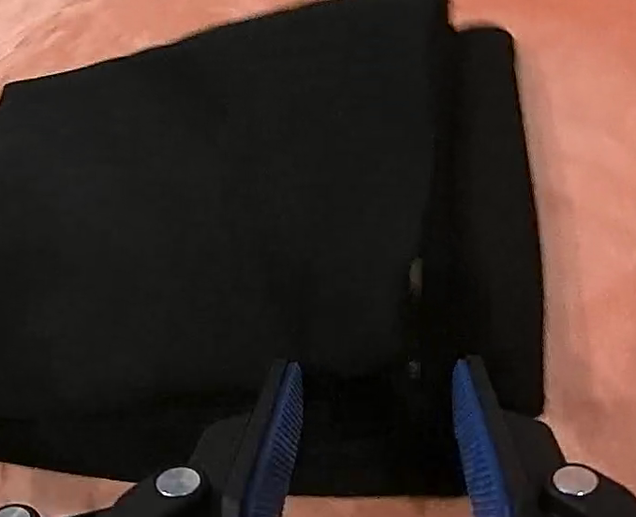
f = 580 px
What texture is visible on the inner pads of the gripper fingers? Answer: Fine parallel ridges.
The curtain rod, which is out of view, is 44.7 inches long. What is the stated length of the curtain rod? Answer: 44.7 inches.
Pick the farther one: the surface at x=513, y=454 or the surface at x=126, y=186. Reply in plain English. Answer: The surface at x=126, y=186 is the farther one.
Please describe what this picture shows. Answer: The picture shows a folded black fabric item, possibly a garment, lying on a soft orange-pink surface, with the two blue-padded fingers of a gripper at the bottom edge.
At what distance from the camera does the pants at x=212, y=231 appear? A rough figure will do. Reply in plain English. Answer: Maybe 194 mm.
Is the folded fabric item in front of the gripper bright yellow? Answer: No, the folded fabric item is black.
